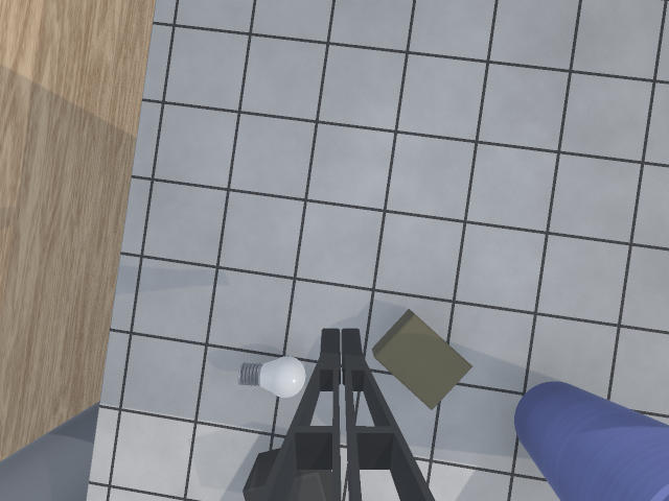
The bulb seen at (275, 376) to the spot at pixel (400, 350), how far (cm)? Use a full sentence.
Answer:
Measured point to point, the bulb seen at (275, 376) and the spot at pixel (400, 350) are 7.9 cm apart.
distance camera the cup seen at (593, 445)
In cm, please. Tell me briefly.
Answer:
The cup seen at (593, 445) sits 13.6 cm from the camera.
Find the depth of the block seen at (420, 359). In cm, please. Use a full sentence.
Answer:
As far as I can tell, the block seen at (420, 359) is 18.0 cm from the camera.
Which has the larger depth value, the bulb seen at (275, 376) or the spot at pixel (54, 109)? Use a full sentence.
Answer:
Checking the bulb seen at (275, 376) against the spot at pixel (54, 109), the farther from the camera turns out to be the spot at pixel (54, 109).
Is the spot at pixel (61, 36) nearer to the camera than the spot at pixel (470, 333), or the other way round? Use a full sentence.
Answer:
Comparing the spot at pixel (470, 333) and the spot at pixel (61, 36), the smaller distance from the camera belongs to the spot at pixel (470, 333).
